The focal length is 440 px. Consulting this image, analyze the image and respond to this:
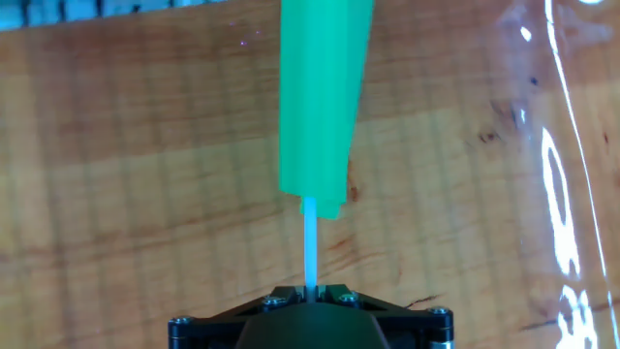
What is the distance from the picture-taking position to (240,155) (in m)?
0.502

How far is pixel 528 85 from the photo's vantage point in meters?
0.546

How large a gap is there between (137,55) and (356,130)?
10.45 inches

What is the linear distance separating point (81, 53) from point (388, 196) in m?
0.384

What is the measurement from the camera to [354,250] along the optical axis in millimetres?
508

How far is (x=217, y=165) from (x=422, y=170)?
0.793 feet

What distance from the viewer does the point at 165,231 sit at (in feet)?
1.597

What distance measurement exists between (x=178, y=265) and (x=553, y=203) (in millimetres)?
452

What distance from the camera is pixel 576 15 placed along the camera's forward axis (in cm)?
56.0

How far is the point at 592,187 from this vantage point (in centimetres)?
54.6

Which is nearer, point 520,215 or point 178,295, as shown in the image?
point 178,295

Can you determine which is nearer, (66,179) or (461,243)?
(66,179)

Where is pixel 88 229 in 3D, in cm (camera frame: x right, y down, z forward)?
(-24.5, 5.3, 47.8)

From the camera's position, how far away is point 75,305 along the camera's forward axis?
1.544 feet

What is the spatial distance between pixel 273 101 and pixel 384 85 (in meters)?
0.134

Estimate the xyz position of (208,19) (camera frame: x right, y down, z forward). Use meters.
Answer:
(-0.122, -0.186, 0.509)

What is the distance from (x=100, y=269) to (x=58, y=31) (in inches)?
10.61

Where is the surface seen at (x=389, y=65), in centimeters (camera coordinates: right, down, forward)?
(9.2, -13.9, 52.9)

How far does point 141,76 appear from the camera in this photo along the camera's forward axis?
497 millimetres

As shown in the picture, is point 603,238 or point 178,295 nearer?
point 178,295

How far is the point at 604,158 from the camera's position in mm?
551
